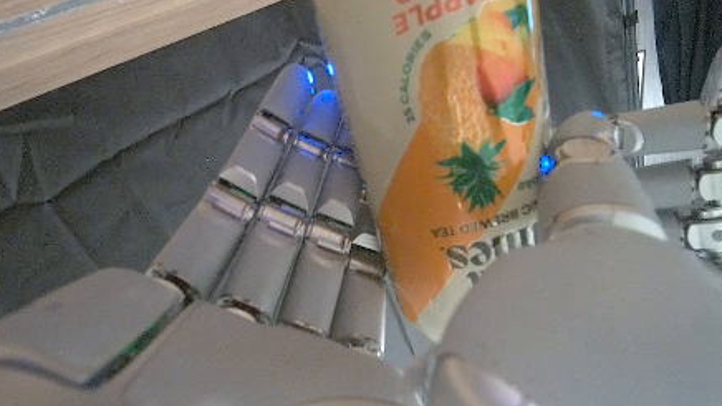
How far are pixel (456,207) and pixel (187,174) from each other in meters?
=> Roughly 0.498 metres.
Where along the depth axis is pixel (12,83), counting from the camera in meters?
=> It's roughly 0.319 metres from the lens.
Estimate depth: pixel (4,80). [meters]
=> Pixel (4,80) sits about 0.299 metres away.
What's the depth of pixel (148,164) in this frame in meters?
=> Depth: 0.488 metres.
